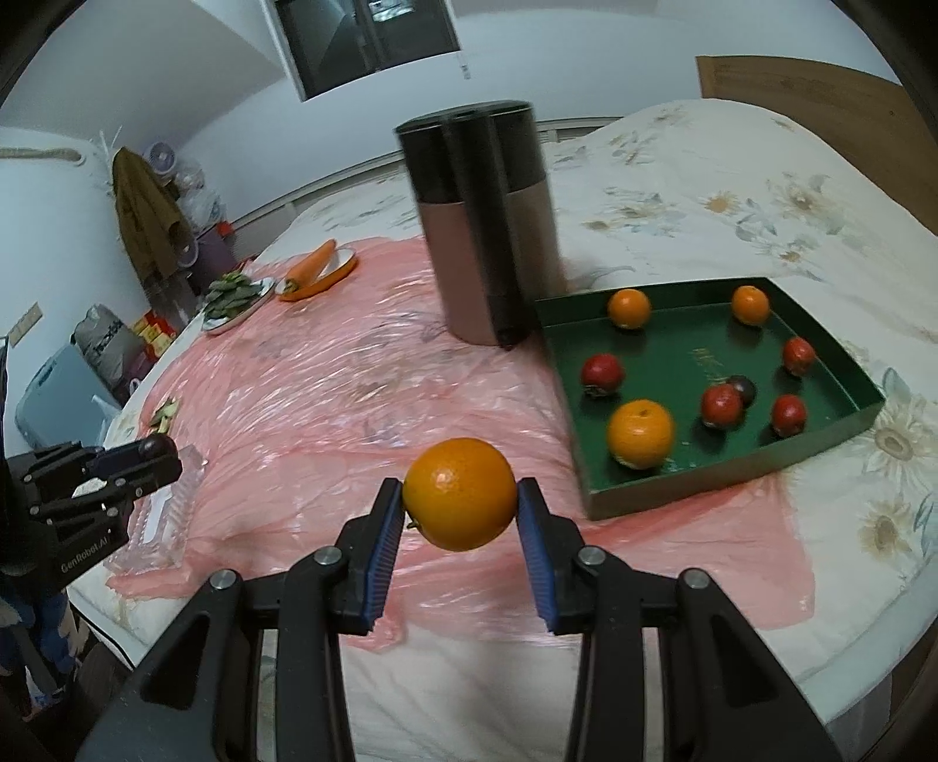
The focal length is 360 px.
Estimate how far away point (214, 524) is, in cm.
24.8
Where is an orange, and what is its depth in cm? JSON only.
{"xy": [461, 493], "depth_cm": 10.3}
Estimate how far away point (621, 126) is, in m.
0.871
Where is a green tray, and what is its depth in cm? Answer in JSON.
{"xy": [692, 342], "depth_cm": 28.9}
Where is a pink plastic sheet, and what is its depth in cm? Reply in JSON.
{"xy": [317, 400], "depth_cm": 34.6}
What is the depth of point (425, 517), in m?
0.105
